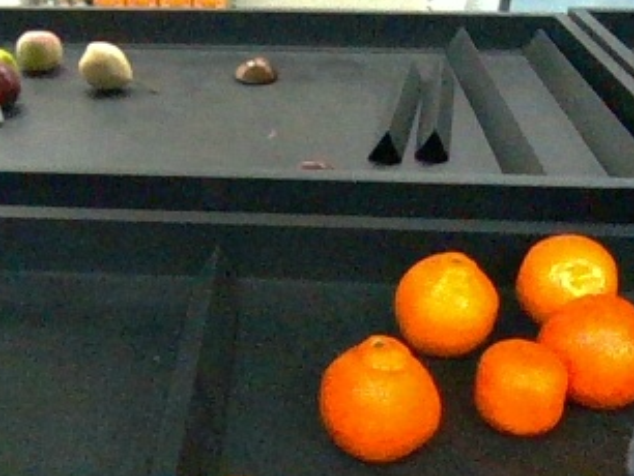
[request] need distance the point at [245, 367] to the point at [473, 437]
Use inches.
[reply] Around 8.4 in
[request] Report the depth value at the point at [226, 468]. Use inches.
[reply] Around 26.4 in
[request] For this image, determine the depth of the point at [402, 336]. Use inches.
[reply] Around 32.3 in
[request] distance camera the point at [309, 468]
Use inches.
[reply] Around 26.7 in
[request] distance from camera to the point at [473, 437]? Use inches.
[reply] Around 28.3 in
[request] depth of the point at [351, 365]
Use inches.
[reply] Around 27.0 in
[request] Straight-line distance, the point at [402, 336] to the point at [226, 468]? Use inches.
[reply] Around 9.3 in
